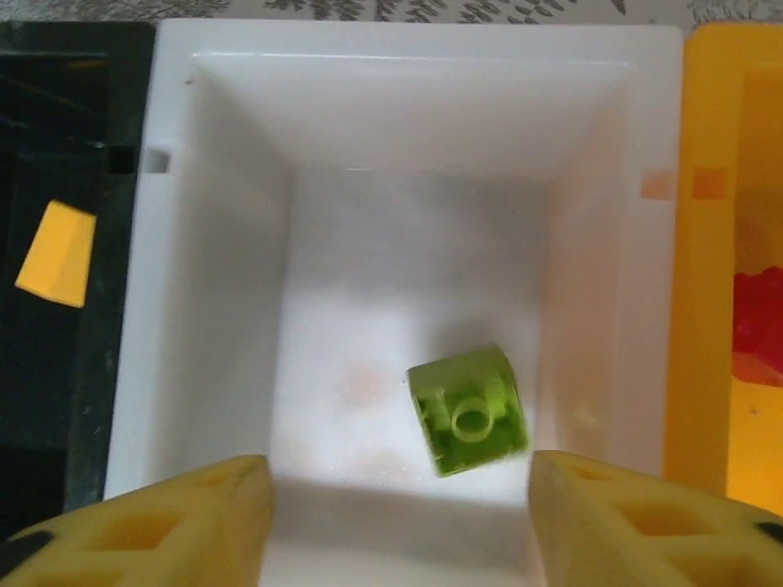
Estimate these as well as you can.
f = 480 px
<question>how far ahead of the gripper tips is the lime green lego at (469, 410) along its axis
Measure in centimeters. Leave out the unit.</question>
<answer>4.6</answer>
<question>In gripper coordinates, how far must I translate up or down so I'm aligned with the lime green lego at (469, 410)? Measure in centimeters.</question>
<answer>down: 2.1</answer>
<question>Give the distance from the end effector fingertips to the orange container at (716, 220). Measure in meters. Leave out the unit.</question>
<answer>0.082</answer>
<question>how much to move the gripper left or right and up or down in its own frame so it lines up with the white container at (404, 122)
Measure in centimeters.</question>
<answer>right: 0.2, up: 5.7</answer>
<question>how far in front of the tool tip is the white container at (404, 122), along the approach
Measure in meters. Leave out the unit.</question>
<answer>0.084</answer>
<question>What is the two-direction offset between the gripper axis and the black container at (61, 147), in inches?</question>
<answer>left: 5.2, up: 1.8</answer>
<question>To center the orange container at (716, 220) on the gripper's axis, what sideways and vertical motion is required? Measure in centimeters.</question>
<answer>right: 6.4, up: 4.4</answer>
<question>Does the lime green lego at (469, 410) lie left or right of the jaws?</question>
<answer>right</answer>
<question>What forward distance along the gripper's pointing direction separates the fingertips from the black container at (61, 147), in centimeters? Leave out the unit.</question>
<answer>12.7</answer>
